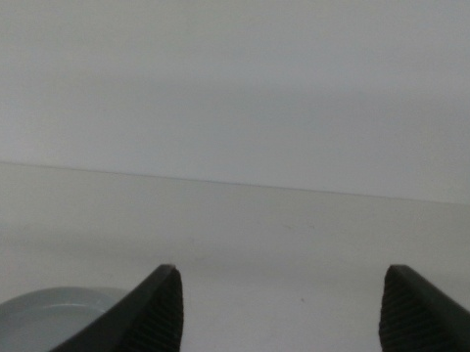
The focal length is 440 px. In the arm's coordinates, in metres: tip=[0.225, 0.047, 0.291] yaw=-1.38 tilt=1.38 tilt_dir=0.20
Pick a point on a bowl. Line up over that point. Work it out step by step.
Bowl: pixel (40, 318)
Spot straight below the gripper: below the picture
Offset right in the picture ≈ -0.239 m
Offset up in the picture ≈ 0.232 m
Picture right, in the arm's axes = (cos(yaw), sin(yaw)) = (cos(-1.38), sin(-1.38)) = (0.190, -0.982)
Picture up, in the arm's axes = (-sin(yaw), cos(yaw)) = (0.982, 0.190)
Move = offset right × picture right + offset up × picture up = -0.239 × (0.190, -0.982) + 0.232 × (0.982, 0.190) = (0.182, 0.279) m
Target = tip + move = (0.225, 0.047) + (0.182, 0.279) = (0.407, 0.326) m
Distance to move = √(0.182² + 0.279²) = 0.333 m
Lined up already (within 0.02 m)? 0.333 ≥ 0.02, so no
